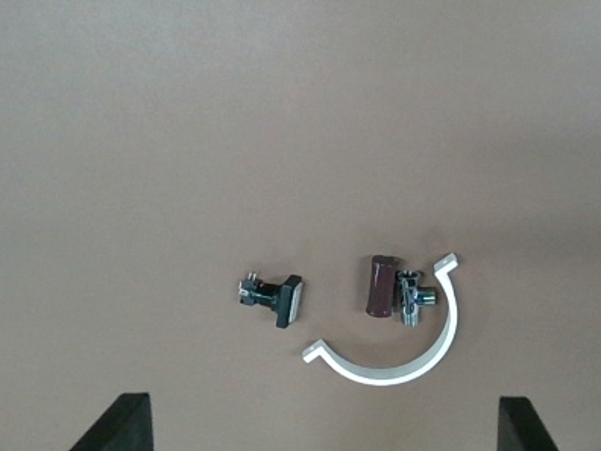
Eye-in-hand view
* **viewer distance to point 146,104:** 612 millimeters
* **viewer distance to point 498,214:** 602 millimeters
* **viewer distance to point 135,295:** 670 millimeters
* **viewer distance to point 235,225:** 636 millimeters
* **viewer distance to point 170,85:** 605 millimeters
